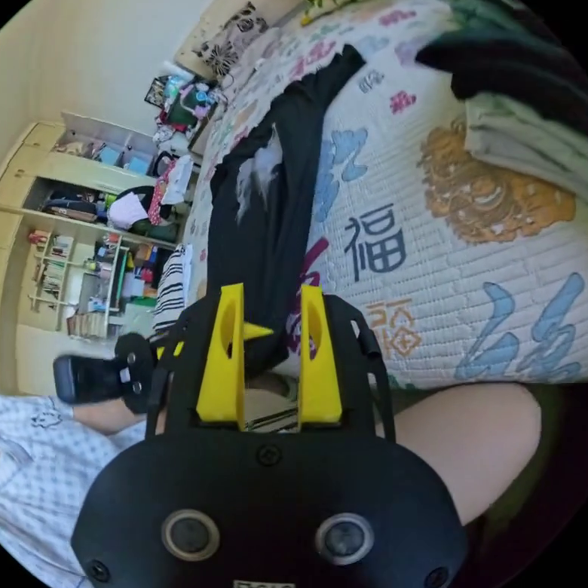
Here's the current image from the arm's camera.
Query: Tell me how far into the scene pixel (92, 287) sits, measured from the camera. Roughly is fine.
Result: 208 cm
Query: distance from camera to pixel (136, 292)? Roughly is fine.
Result: 238 cm
Query: I'm trying to figure out if pixel (297, 185) or pixel (377, 301) is closer to the camera. Which?
Result: Pixel (377, 301)
Query: Distance to pixel (243, 265) exceeds distance to pixel (328, 282) by how much? Roughly is fine.
Result: 19 cm
Query: For the log: distance between pixel (297, 185) and pixel (92, 287)? Roughly is fine.
Result: 323 cm
Query: Depth estimate for pixel (320, 223), please. Roughly is fine.
Result: 36 cm
